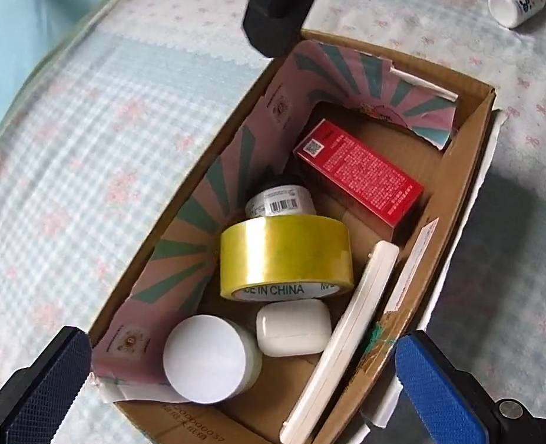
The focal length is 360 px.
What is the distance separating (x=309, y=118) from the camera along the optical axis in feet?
1.087

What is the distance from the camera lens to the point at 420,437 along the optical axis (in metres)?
0.231

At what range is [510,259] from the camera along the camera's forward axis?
0.854 ft

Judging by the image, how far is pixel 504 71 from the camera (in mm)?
317

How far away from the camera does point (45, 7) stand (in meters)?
0.650

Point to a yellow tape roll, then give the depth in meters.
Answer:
(284,254), 0.226 meters

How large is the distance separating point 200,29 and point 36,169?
1.011ft

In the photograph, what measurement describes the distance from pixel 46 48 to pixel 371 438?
1005 millimetres

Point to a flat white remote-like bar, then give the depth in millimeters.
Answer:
[346, 339], 223 millimeters

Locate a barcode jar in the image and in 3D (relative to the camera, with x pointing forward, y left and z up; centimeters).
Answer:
(281, 202), at (27.3, -0.6, 1.5)

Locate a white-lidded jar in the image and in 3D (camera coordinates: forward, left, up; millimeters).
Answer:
[210, 357], at (252, 45, -100)

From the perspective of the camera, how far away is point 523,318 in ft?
0.787

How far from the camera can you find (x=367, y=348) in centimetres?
21.8

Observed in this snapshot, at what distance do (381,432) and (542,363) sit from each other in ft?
0.486

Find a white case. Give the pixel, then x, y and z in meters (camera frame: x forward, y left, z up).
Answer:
(295, 328), at (0.255, -0.017, -0.077)

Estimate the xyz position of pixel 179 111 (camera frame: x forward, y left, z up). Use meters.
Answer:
(0.400, 0.108, 0.130)

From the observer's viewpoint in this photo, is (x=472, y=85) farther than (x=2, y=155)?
No

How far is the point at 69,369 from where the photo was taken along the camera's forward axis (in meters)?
0.083

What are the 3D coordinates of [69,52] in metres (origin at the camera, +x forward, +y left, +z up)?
(0.511, 0.348, 0.301)

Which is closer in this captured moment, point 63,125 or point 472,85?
point 472,85

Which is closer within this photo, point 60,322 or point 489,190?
point 489,190

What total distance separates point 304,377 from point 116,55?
1.657ft

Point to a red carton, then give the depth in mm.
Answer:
[363, 171], 276 mm
